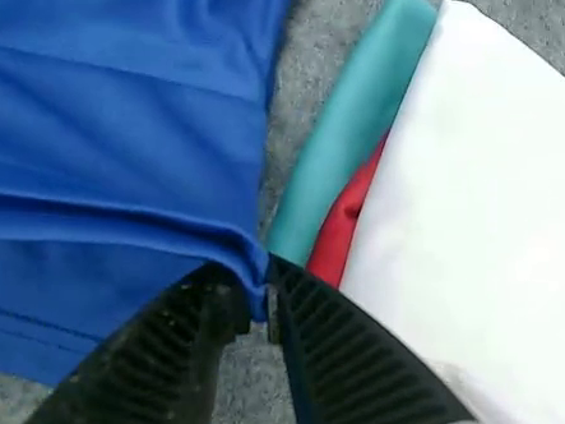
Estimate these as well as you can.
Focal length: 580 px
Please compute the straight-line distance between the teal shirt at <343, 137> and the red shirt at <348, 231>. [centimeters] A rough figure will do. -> Straight line: 4 cm.
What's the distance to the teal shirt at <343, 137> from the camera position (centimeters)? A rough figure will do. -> 22 cm.
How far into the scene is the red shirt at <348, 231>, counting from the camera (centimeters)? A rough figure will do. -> The camera is 19 cm from the red shirt at <348, 231>.
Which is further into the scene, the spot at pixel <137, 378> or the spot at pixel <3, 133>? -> Farther: the spot at pixel <3, 133>
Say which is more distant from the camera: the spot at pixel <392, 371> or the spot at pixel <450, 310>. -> The spot at pixel <450, 310>, I'd say.
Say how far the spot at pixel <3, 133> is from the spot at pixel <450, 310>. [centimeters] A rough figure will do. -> Just about 14 cm.
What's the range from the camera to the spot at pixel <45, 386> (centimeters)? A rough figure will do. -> Roughly 18 cm from the viewpoint.
